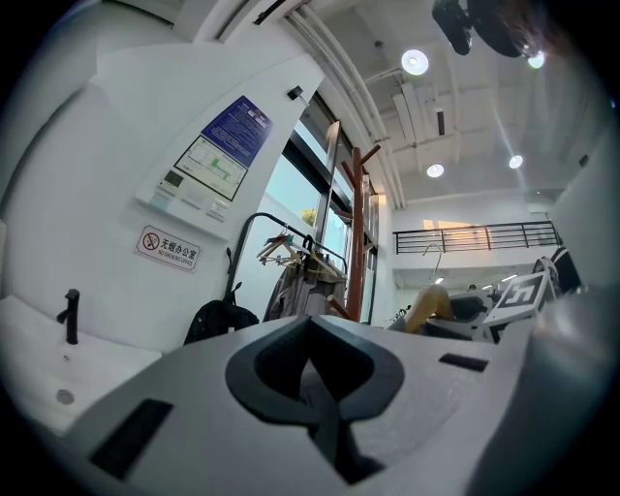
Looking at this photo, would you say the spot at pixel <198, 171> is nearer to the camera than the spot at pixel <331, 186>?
yes
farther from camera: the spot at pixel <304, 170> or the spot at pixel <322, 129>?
That would be the spot at pixel <322, 129>.
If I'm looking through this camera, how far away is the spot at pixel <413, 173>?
The depth is 4.53 m.
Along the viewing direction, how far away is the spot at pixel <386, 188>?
4.25 m, roughly.
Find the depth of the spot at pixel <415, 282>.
That's 4.80 m.
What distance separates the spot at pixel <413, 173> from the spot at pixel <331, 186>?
About 4.90 m.
